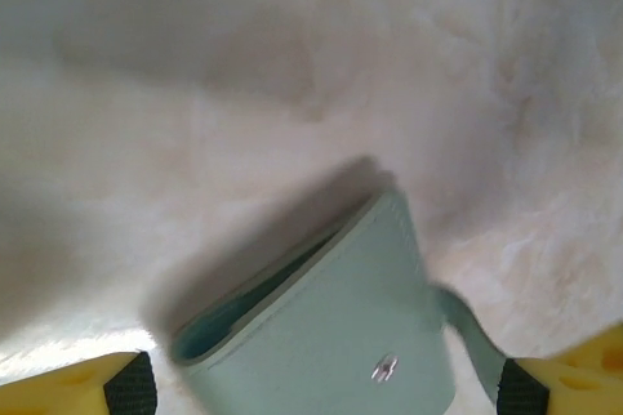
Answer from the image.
fingertips to the sage-green card holder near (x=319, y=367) along approach axis	3 centimeters
